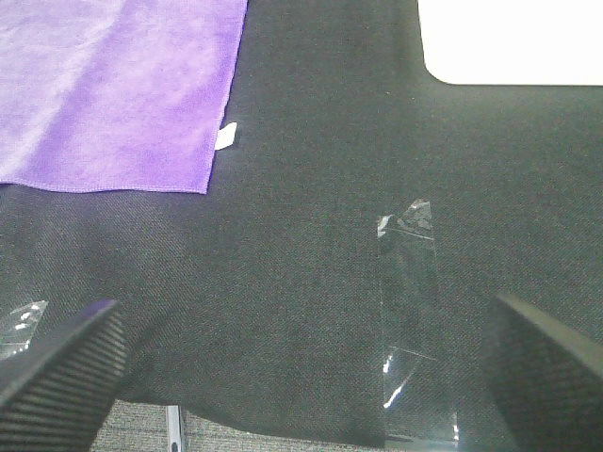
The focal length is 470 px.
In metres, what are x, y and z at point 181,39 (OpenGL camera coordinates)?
(-0.129, 0.183, -0.508)

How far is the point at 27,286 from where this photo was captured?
0.36m

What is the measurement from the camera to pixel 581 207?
1.236ft

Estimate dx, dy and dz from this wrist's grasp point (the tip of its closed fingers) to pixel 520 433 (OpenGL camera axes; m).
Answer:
(0.048, -0.018, 0.016)

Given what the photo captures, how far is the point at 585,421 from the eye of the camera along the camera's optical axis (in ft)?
0.27

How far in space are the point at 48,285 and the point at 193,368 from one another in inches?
5.28

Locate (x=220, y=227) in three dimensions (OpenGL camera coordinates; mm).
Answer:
(-65, -14, -381)

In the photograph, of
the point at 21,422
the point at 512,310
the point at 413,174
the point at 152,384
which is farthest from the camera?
the point at 413,174

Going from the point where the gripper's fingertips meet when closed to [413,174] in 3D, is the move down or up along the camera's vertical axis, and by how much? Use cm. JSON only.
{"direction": "up", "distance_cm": 6.1}

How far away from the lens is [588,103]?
43.8cm

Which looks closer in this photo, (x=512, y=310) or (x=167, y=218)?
(x=512, y=310)

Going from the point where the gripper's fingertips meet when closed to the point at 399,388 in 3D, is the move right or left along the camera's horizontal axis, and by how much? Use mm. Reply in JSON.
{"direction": "right", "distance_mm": 64}

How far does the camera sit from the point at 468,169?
402 mm

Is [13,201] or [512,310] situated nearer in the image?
[512,310]

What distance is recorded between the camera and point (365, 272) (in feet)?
1.16

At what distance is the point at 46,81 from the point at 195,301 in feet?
1.01

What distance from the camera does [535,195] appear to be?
385mm

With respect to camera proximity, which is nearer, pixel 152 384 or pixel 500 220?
pixel 152 384

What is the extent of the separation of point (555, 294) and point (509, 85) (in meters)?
0.22

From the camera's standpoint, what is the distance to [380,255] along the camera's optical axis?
0.36 meters

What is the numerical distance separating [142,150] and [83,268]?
0.12 meters

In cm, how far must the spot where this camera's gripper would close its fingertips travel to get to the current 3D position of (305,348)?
21.3

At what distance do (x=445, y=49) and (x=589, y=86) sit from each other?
13.9 centimetres

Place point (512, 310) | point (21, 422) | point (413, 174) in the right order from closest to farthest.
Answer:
point (21, 422), point (512, 310), point (413, 174)

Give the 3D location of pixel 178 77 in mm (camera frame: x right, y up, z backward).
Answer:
(-125, 134, -480)

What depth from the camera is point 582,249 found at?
35.6cm

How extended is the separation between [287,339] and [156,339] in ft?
0.30
